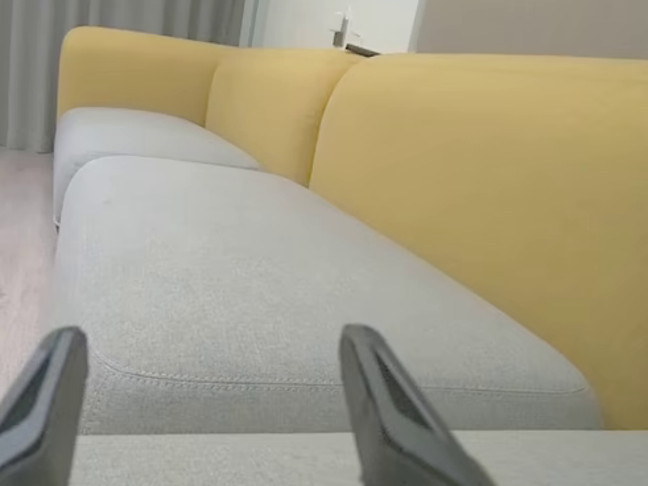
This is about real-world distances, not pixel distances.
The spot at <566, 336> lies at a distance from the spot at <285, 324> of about 40 cm.
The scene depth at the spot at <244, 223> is 95 cm.
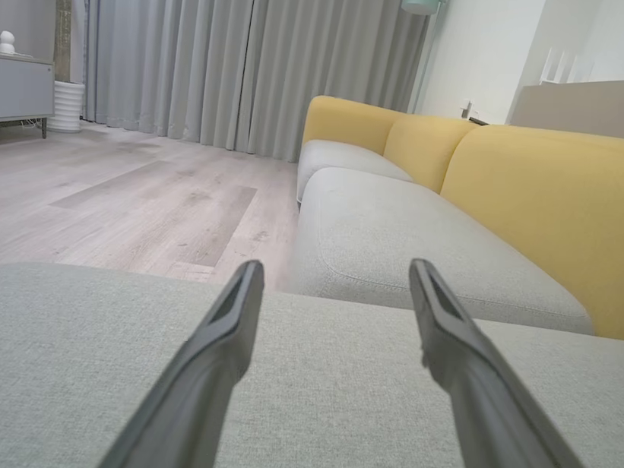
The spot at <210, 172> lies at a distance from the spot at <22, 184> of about 107 cm.
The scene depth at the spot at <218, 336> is 8 cm.
